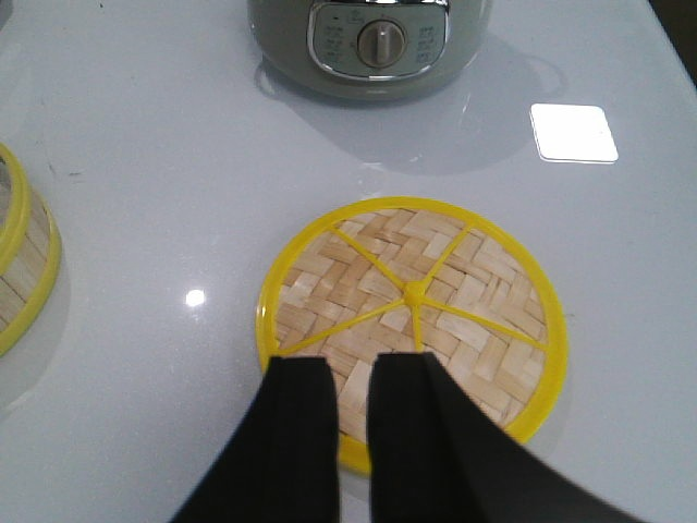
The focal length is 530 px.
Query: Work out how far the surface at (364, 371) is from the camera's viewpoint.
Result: It's about 34.9 centimeters away.
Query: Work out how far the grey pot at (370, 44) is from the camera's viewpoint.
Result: It's about 46.0 centimeters away.
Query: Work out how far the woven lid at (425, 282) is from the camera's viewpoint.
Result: It's about 37.7 centimeters away.
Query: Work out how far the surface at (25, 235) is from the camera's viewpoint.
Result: It's about 37.5 centimeters away.
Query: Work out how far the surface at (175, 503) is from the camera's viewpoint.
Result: It's about 32.8 centimeters away.
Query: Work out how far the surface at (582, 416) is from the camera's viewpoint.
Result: It's about 36.9 centimeters away.
